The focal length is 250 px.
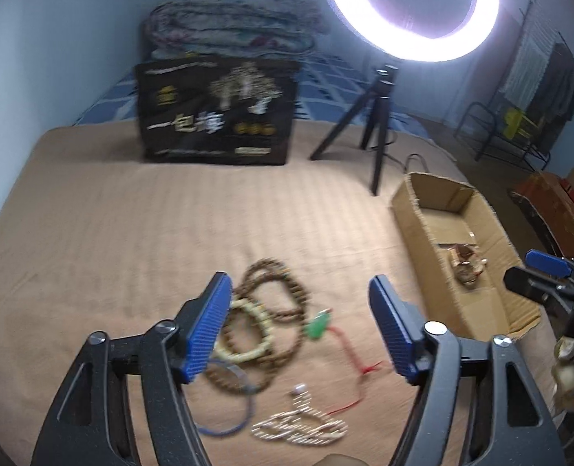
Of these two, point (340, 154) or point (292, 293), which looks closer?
point (292, 293)

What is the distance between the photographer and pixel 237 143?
349 mm

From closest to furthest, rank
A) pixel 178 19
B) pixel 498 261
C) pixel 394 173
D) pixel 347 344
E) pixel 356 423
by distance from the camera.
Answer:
pixel 356 423
pixel 347 344
pixel 498 261
pixel 394 173
pixel 178 19

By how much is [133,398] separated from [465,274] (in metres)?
0.405

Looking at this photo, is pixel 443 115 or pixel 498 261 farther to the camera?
pixel 443 115

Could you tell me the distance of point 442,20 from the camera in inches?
7.78

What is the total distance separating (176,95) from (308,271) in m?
0.293

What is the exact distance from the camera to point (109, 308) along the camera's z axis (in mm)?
200

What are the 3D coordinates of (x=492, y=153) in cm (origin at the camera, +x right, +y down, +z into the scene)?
(181.8, -66.8, 159.2)

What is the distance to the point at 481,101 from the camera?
1.547 m

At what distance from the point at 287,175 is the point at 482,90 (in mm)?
2354

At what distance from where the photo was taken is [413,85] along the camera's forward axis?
1.487 metres

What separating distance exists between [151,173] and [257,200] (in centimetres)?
16.7

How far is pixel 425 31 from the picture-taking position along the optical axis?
0.718 ft

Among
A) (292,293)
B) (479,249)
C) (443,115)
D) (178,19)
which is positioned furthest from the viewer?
(443,115)

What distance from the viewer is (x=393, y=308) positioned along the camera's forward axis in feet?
0.291

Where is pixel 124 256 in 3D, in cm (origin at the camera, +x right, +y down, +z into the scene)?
(-18.2, 2.9, 24.0)

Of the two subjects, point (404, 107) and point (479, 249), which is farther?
point (404, 107)

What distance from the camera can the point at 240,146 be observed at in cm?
35.2

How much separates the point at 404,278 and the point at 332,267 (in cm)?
9.5

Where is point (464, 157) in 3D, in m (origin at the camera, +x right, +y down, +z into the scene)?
(1.246, -0.510, 1.390)

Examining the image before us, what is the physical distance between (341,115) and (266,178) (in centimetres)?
35.7

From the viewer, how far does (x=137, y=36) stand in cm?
61.7
